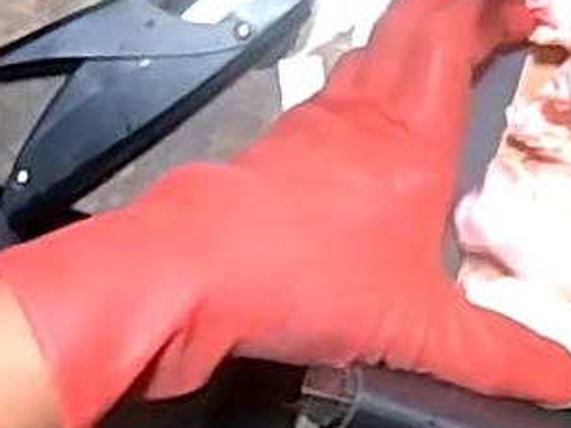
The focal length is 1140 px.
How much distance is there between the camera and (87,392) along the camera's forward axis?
307mm

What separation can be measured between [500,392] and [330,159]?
8.8cm

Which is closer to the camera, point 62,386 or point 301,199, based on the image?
point 62,386

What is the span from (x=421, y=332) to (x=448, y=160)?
0.176ft

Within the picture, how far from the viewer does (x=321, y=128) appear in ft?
1.186

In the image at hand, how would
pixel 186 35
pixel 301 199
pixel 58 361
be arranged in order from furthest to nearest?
1. pixel 186 35
2. pixel 301 199
3. pixel 58 361

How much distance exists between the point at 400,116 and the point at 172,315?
0.097 meters

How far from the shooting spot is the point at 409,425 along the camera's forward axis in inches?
12.37

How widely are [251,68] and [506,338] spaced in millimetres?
180

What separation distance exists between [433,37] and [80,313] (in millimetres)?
139

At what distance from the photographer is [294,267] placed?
328mm

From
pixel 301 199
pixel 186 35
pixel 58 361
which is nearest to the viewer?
pixel 58 361

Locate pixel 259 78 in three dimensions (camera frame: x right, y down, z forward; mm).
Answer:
(-11, -58, 478)

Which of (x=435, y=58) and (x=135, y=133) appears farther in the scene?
(x=135, y=133)

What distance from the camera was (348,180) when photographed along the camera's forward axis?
1.113ft

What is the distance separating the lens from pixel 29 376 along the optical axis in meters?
0.301

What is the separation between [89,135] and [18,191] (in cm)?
3.7

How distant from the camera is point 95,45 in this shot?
0.454 meters

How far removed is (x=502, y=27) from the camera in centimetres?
35.9

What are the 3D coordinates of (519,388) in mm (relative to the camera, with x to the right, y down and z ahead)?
(72, 53, 352)

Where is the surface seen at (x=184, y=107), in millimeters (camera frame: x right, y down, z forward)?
(-42, -44, 465)

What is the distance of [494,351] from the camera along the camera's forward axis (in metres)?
0.349

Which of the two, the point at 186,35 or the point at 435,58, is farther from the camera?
the point at 186,35
